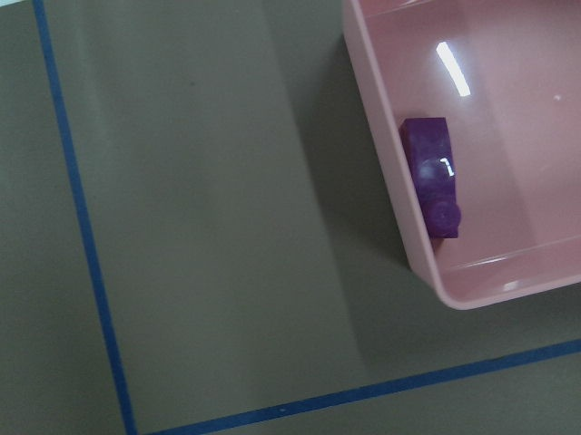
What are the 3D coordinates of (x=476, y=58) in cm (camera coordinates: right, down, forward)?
(15.3, -13.4, 34.8)

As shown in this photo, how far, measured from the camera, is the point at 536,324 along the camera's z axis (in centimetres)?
33.7

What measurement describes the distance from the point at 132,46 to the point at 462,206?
316 mm

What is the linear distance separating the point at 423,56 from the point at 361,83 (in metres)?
0.066

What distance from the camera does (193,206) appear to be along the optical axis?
0.362 meters

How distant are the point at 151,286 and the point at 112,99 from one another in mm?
169

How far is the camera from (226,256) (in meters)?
0.357

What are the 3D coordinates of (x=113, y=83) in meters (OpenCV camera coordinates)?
(-0.156, -0.121, 0.373)

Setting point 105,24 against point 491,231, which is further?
point 105,24

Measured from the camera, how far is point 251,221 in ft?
1.172

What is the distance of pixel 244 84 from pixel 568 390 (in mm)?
363

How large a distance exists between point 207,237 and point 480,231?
8.86 inches

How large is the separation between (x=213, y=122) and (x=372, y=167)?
0.141 m

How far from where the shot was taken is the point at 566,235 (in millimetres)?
336

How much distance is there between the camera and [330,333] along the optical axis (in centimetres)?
34.8

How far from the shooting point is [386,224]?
1.145ft

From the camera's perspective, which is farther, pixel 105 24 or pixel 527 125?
pixel 105 24

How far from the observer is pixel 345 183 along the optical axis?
353 mm

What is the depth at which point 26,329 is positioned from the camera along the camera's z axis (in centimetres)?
36.7

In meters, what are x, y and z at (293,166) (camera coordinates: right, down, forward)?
(0.002, -0.046, 0.357)
